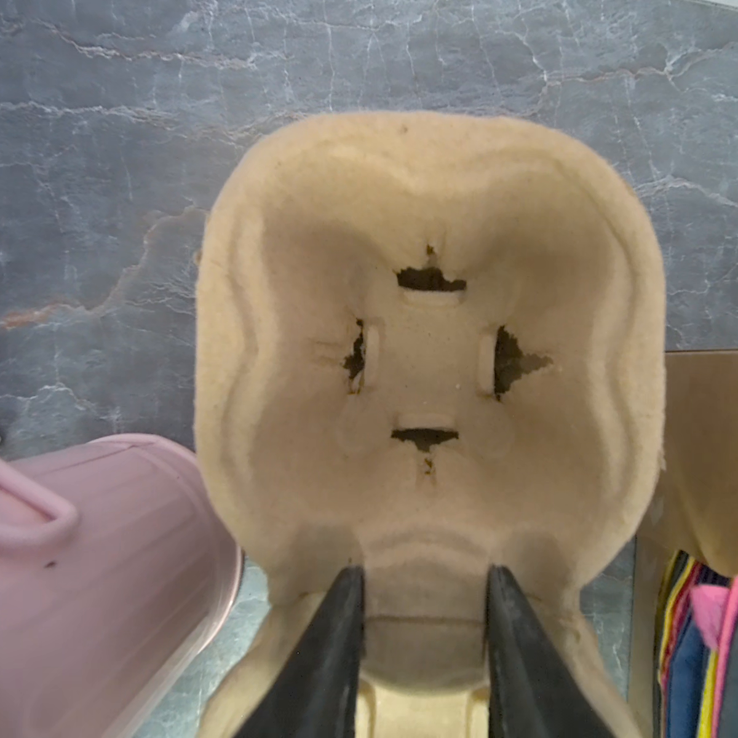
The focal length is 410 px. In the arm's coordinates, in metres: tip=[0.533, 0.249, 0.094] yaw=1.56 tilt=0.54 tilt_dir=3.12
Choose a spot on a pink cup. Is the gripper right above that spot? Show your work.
Pink cup: at (32, 588)
Going straight down, the gripper lands at: (421, 595)
Offset right in the image ~ -0.086 m
Offset up in the image ~ 0.002 m
Image right, in the arm's axes = (cos(yaw), sin(yaw)) = (cos(1.56), sin(1.56)) = (0.011, 1.000)
Image up, in the arm's axes = (-sin(yaw), cos(yaw)) = (-1.000, 0.011)
Move = offset right * image right + offset up * image up = -0.086 * (0.011, 1.000) + 0.002 * (-1.000, 0.011) = (-0.003, -0.086) m
New position = tip + move = (0.533, 0.249) + (-0.003, -0.086) = (0.530, 0.163) m
Distance to move = sqrt((-0.003)**2 + (-0.086)**2) = 0.086 m
Lined up (within 0.02 m)? 0.086 >= 0.02, so no
